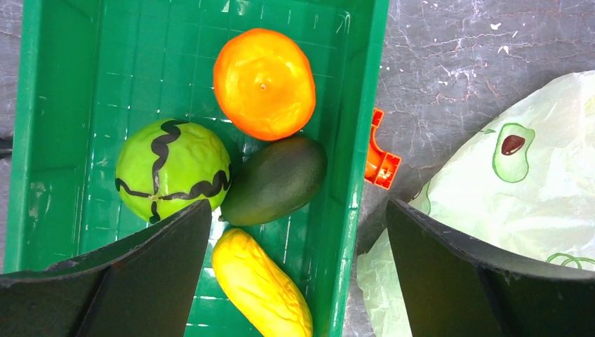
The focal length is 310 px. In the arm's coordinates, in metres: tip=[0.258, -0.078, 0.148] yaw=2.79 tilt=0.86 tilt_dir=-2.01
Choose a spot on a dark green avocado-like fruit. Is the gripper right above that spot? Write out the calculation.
Dark green avocado-like fruit: pixel (279, 177)
Where the gripper would land: (289, 191)
Offset right in the image ≈ -0.006 m
Offset up in the image ≈ 0.011 m
Image right, in the arm's axes = (cos(yaw), sin(yaw)) = (cos(2.79), sin(2.79)) = (-0.939, 0.344)
Image up, in the arm's axes = (-sin(yaw), cos(yaw)) = (-0.344, -0.939)
Move = offset right × image right + offset up × image up = -0.006 × (-0.939, 0.344) + 0.011 × (-0.344, -0.939) = (0.002, -0.012) m
Target = tip + move = (0.258, -0.078) + (0.002, -0.012) = (0.260, -0.090) m
Length of the move = √(0.002² + (-0.012)²) = 0.012 m
Lined up (within 0.02 m)? 0.012 < 0.02, so yes
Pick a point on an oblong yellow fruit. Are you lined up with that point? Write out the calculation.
Oblong yellow fruit: pixel (261, 291)
Where the gripper would land: (289, 191)
Offset right in the image ≈ -0.022 m
Offset up in the image ≈ -0.080 m
Image right, in the arm's axes = (cos(yaw), sin(yaw)) = (cos(2.79), sin(2.79)) = (-0.939, 0.344)
Image up, in the arm's axes = (-sin(yaw), cos(yaw)) = (-0.344, -0.939)
Move = offset right × image right + offset up × image up = -0.022 × (-0.939, 0.344) + (-0.080) × (-0.344, -0.939) = (0.048, 0.068) m
Target = tip + move = (0.258, -0.078) + (0.048, 0.068) = (0.306, -0.010) m
Length of the move = √(0.048² + 0.068²) = 0.083 m
Lined up (within 0.02 m)? 0.083 ≥ 0.02, so no
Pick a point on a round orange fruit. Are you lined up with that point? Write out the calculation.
Round orange fruit: pixel (263, 78)
Where the gripper would land: (289, 191)
Offset right in the image ≈ -0.017 m
Offset up in the image ≈ 0.082 m
Image right, in the arm's axes = (cos(yaw), sin(yaw)) = (cos(2.79), sin(2.79)) = (-0.939, 0.344)
Image up, in the arm's axes = (-sin(yaw), cos(yaw)) = (-0.344, -0.939)
Move = offset right × image right + offset up × image up = -0.017 × (-0.939, 0.344) + 0.082 × (-0.344, -0.939) = (-0.012, -0.083) m
Target = tip + move = (0.258, -0.078) + (-0.012, -0.083) = (0.246, -0.161) m
Length of the move = √((-0.012)² + (-0.083)²) = 0.084 m
Lined up (within 0.02 m)? 0.084 ≥ 0.02, so no
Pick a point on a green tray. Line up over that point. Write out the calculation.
Green tray: pixel (118, 55)
Where the gripper would land: (289, 191)
Offset right in the image ≈ -0.144 m
Offset up in the image ≈ 0.116 m
Image right, in the arm's axes = (cos(yaw), sin(yaw)) = (cos(2.79), sin(2.79)) = (-0.939, 0.344)
Image up, in the arm's axes = (-sin(yaw), cos(yaw)) = (-0.344, -0.939)
Move = offset right × image right + offset up × image up = -0.144 × (-0.939, 0.344) + 0.116 × (-0.344, -0.939) = (0.095, -0.158) m
Target = tip + move = (0.258, -0.078) + (0.095, -0.158) = (0.353, -0.236) m
Length of the move = √(0.095² + (-0.158)²) = 0.184 m
Lined up to begin with (within 0.02 m)? 0.184 ≥ 0.02, so no
